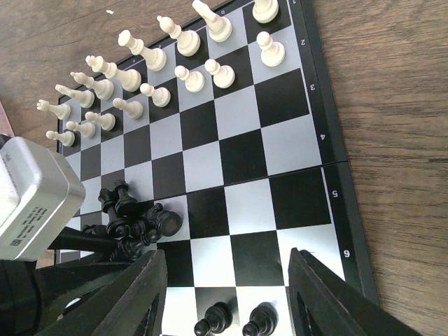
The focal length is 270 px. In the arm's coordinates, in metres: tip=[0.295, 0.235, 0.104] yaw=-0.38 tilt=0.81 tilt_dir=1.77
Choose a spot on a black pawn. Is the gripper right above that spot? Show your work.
Black pawn: pixel (217, 320)
Spot straight below the gripper: (289, 251)
Gap right in the picture ≈ -0.044 m
Gap up in the picture ≈ -0.043 m
Picture right, in the arm's axes = (cos(yaw), sin(yaw)) = (cos(-0.38), sin(-0.38)) = (0.929, -0.371)
Picture up, in the arm's axes = (-sin(yaw), cos(yaw)) = (0.371, 0.929)
Move = gap right * picture right + gap up * picture up = -0.044 * (0.929, -0.371) + (-0.043) * (0.371, 0.929) = (-0.057, -0.024) m
Goal = tip + move = (0.295, 0.235) + (-0.057, -0.024) = (0.238, 0.211) m
Length of the move = sqrt((-0.057)^2 + (-0.024)^2) = 0.062 m
Lined up (within 0.02 m)? 0.062 >= 0.02, so no
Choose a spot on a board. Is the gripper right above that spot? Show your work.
Board: pixel (246, 157)
Spot straight below the gripper: (289, 251)
Gap right in the picture ≈ -0.026 m
Gap up in the picture ≈ 0.057 m
Picture right, in the arm's axes = (cos(yaw), sin(yaw)) = (cos(-0.38), sin(-0.38)) = (0.929, -0.371)
Picture up, in the arm's axes = (-sin(yaw), cos(yaw)) = (0.371, 0.929)
Move = gap right * picture right + gap up * picture up = -0.026 * (0.929, -0.371) + 0.057 * (0.371, 0.929) = (-0.003, 0.063) m
Goal = tip + move = (0.295, 0.235) + (-0.003, 0.063) = (0.292, 0.298) m
Length of the move = sqrt((-0.003)^2 + 0.063^2) = 0.063 m
Lined up (within 0.02 m)? 0.063 >= 0.02, so no
